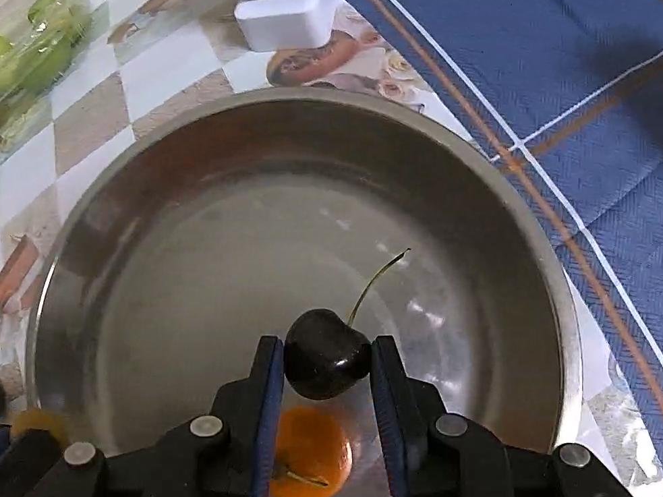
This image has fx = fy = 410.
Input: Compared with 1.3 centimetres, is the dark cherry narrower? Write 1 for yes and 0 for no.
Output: 0
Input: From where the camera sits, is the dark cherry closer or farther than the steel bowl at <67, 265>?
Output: closer
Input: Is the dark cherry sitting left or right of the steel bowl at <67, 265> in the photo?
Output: right
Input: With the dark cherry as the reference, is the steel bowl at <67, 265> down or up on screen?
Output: up
